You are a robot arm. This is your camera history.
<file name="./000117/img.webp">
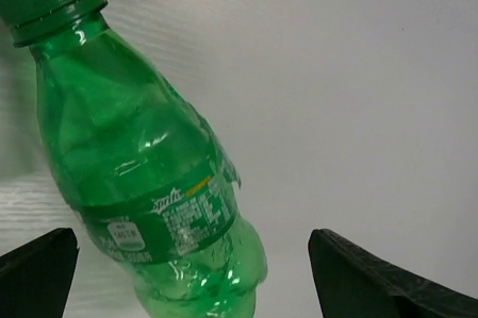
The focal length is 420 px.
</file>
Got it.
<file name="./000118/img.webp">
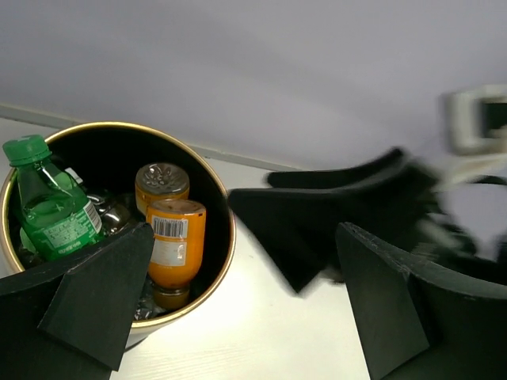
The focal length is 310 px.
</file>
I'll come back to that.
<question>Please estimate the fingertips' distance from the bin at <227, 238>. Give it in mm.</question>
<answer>The bin at <227, 238> lies roughly 217 mm from the fingertips.</answer>
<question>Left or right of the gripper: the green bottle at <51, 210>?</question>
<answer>To bring the tool in line with the green bottle at <51, 210>, nudge it left.</answer>
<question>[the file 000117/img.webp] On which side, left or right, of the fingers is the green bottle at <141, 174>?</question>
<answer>The lateral correction needed for the green bottle at <141, 174> is to the left.</answer>
